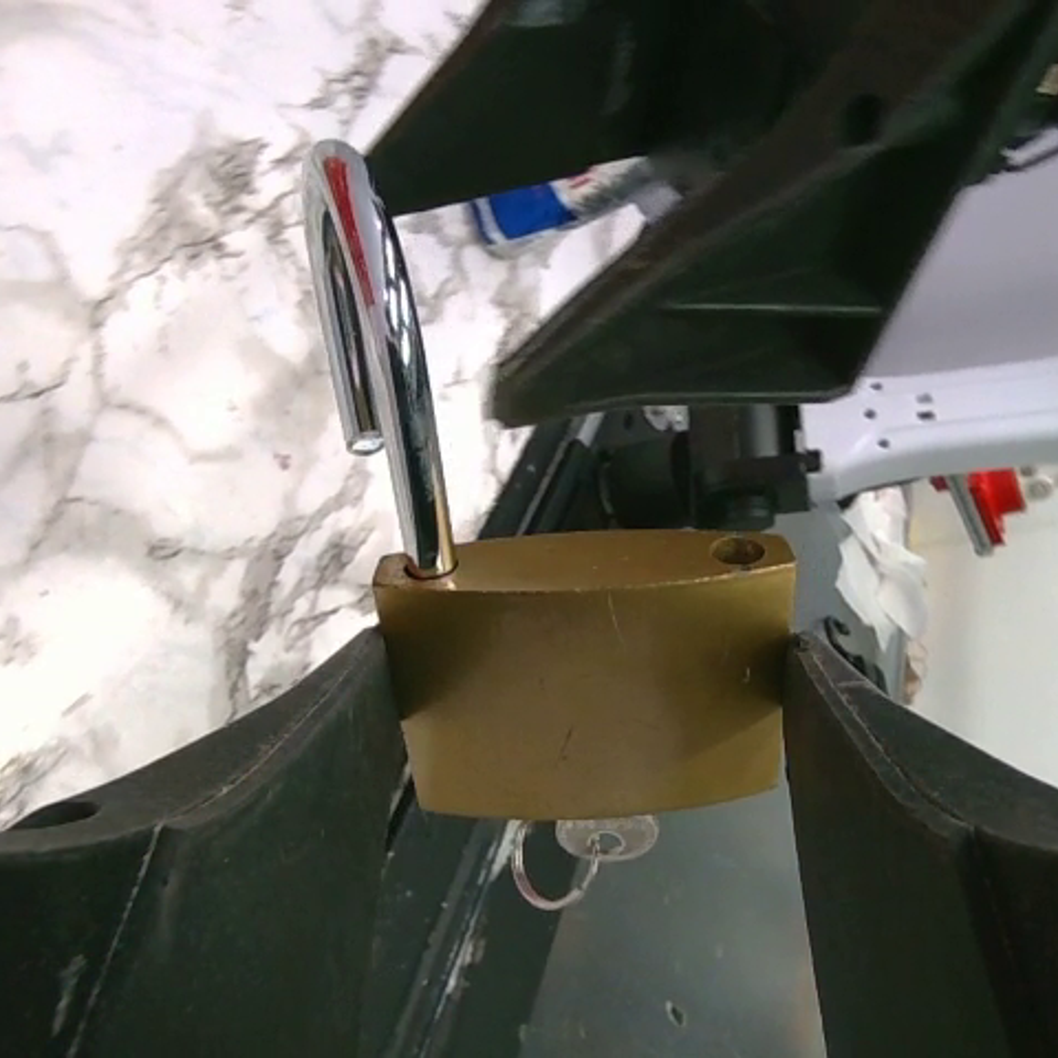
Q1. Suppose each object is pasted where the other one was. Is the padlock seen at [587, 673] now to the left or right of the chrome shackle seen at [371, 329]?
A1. Left

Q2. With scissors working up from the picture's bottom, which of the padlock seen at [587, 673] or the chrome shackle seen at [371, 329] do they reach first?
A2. The padlock

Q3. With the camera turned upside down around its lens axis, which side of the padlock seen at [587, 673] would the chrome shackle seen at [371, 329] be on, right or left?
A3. Right

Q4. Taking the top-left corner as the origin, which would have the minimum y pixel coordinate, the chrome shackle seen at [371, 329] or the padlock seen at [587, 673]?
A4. The chrome shackle

